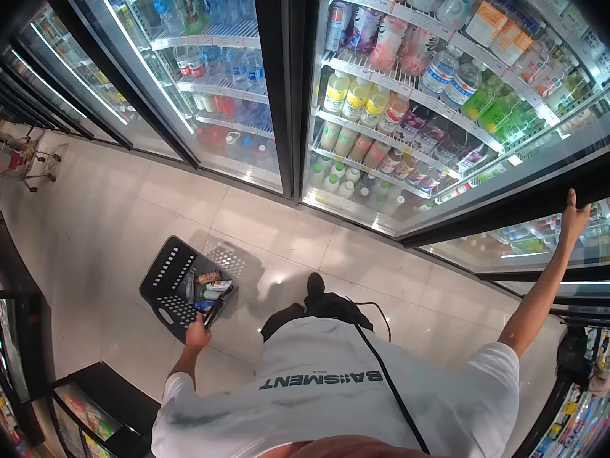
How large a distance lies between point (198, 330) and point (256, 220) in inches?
41.65

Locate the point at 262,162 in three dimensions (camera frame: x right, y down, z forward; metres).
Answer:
(-0.227, -0.354, 1.209)

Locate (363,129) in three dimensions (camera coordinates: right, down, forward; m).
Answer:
(0.205, -0.349, 0.754)

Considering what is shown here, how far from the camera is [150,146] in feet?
4.510

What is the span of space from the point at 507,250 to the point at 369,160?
3.778ft

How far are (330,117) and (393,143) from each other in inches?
9.54

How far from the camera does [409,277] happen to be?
1.590 metres

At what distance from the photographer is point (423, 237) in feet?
3.516

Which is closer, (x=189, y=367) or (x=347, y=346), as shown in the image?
(x=347, y=346)

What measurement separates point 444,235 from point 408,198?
1.063 ft

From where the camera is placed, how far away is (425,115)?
613mm

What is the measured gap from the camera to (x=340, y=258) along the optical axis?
5.235 ft

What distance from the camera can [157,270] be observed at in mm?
1094

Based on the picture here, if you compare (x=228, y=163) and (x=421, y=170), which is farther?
(x=228, y=163)

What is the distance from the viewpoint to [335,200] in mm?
1355

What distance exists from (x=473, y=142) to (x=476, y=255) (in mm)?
940

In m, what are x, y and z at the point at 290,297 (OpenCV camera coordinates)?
(-0.093, 0.445, 1.474)

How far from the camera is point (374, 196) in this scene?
1.240 m

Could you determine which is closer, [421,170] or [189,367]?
[189,367]

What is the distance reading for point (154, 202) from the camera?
168.3 centimetres

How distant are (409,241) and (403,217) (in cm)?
14.2

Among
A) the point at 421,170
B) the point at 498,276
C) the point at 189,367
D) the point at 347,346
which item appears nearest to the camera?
the point at 347,346

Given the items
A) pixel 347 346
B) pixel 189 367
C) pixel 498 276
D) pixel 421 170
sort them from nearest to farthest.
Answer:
1. pixel 347 346
2. pixel 189 367
3. pixel 421 170
4. pixel 498 276
